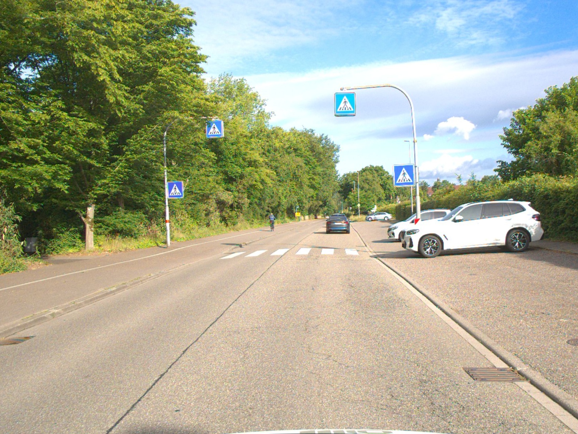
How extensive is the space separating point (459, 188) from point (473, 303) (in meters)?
33.5

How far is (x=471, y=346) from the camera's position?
6.93 meters

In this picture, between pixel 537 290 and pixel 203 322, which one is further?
pixel 537 290

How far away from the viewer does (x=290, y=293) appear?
39.1 feet

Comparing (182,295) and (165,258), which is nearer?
(182,295)

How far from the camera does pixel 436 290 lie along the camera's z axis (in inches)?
458

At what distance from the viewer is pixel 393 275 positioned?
49.8 feet

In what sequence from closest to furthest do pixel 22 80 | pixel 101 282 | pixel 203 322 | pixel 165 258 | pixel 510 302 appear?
pixel 203 322 < pixel 510 302 < pixel 101 282 < pixel 22 80 < pixel 165 258

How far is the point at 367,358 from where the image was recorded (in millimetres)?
6417

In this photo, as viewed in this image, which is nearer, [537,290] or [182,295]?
[537,290]

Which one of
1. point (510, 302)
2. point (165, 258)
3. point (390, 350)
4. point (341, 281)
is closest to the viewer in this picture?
point (390, 350)

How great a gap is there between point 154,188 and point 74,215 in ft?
19.0

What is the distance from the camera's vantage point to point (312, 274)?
613 inches

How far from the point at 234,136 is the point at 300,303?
4336cm

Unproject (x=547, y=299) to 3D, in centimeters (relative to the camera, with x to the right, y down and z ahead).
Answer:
(445, 134, 985)

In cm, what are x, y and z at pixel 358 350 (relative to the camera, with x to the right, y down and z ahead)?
(82, 148, 679)

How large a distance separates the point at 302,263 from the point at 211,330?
1108 centimetres

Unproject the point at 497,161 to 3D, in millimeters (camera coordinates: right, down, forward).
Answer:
(15982, -4029, 44044)

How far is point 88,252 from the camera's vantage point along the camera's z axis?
1022 inches

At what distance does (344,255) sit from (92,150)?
12020 mm

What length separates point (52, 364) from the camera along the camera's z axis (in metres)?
6.95

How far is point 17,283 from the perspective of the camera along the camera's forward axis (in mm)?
16112

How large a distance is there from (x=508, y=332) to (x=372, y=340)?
5.93 ft
